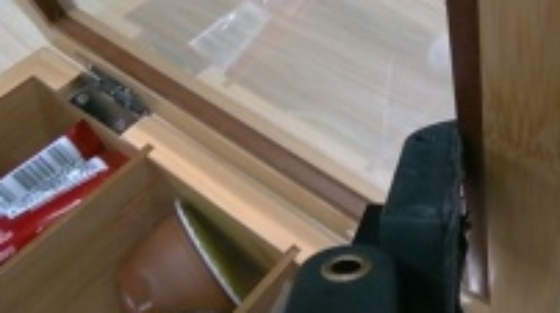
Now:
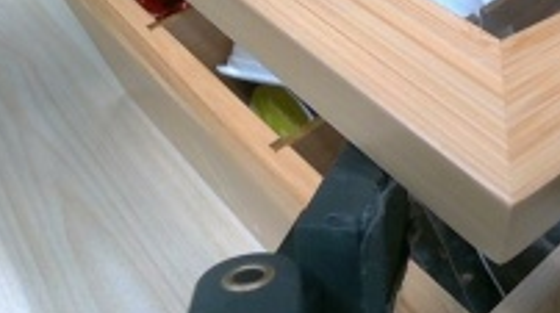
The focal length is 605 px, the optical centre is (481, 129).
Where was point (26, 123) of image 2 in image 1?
out of view
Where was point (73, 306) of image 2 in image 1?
out of view
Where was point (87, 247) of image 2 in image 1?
out of view
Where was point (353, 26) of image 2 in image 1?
out of view
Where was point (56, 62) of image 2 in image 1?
out of view
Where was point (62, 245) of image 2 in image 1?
out of view
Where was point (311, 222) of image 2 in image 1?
on the gripper
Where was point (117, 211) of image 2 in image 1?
out of view
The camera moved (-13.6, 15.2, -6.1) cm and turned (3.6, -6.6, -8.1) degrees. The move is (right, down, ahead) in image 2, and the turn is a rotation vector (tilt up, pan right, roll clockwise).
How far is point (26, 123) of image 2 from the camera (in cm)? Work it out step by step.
Match in image 1: out of view, so can't triangulate
Estimated depth ≈ 25.8 cm
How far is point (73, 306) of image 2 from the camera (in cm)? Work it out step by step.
Match in image 1: out of view, so can't triangulate
Estimated depth ≈ 20.1 cm
